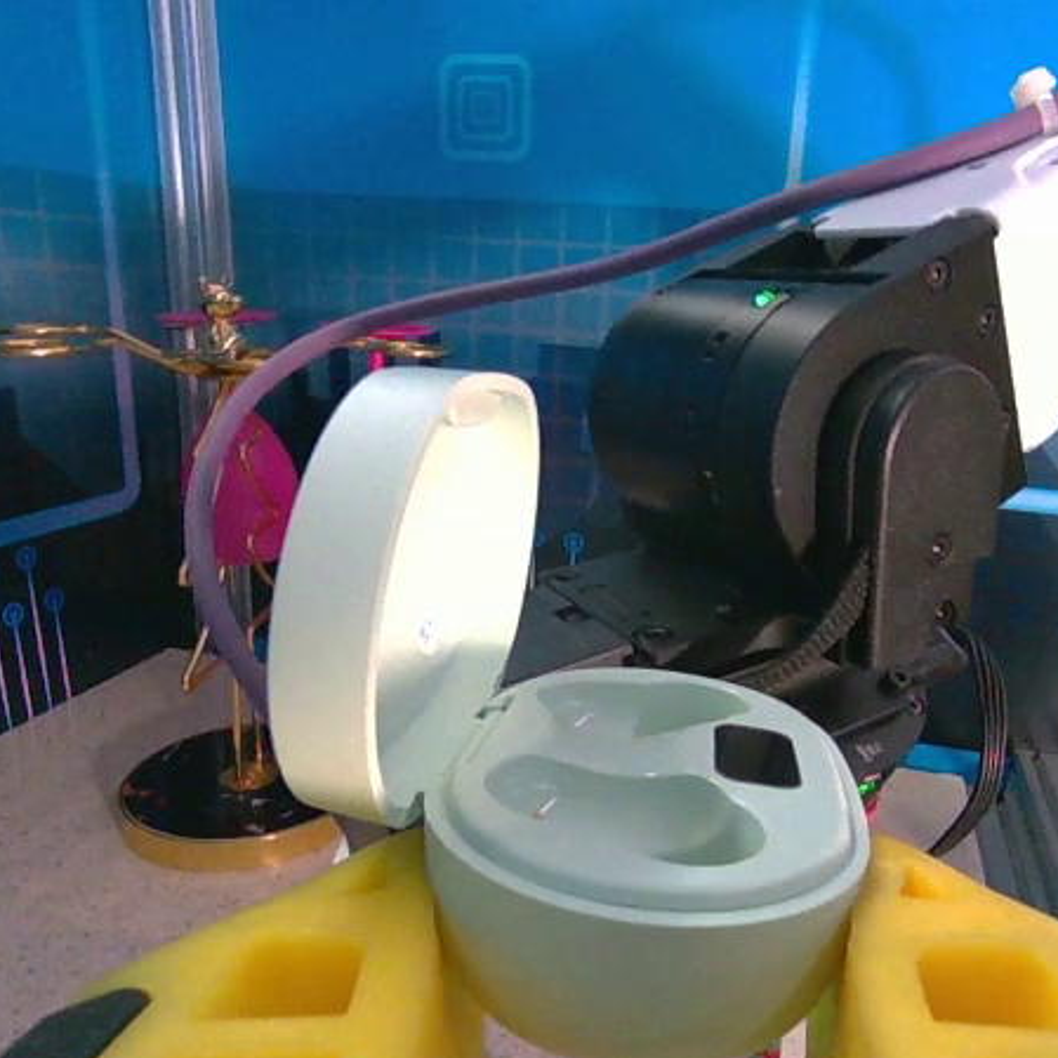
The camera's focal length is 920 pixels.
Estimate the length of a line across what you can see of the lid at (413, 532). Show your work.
True span ≈ 4.0 cm
Edges: (343, 814), (454, 371)
Span in pixels = √((454 − 343)² + (814 − 371)²) = 457 px
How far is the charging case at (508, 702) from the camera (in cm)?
7.1
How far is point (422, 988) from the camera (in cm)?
6.3
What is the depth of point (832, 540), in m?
0.165
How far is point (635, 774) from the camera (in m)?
0.079
